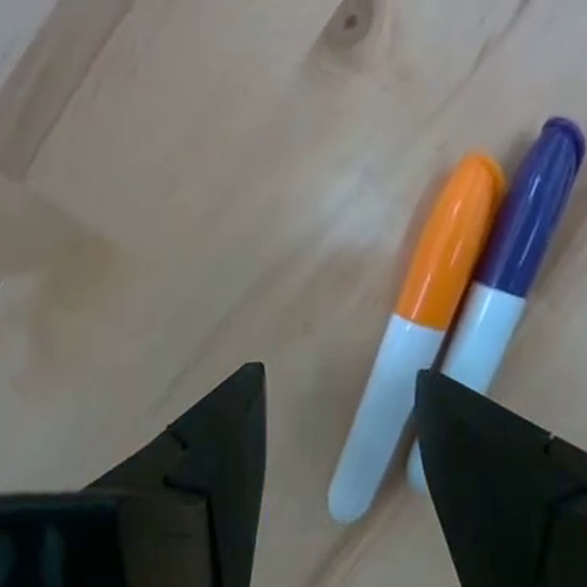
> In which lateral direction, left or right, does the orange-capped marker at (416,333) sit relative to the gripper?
Hmm, right.
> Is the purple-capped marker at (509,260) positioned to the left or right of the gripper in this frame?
Right, I think.
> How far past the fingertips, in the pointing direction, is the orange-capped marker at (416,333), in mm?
Approximately 6 millimeters.
